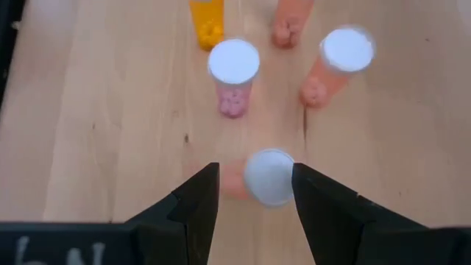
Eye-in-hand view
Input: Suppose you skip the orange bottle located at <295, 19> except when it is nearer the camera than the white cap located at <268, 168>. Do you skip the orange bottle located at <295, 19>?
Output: Yes.
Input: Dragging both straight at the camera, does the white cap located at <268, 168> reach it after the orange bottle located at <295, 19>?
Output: No.
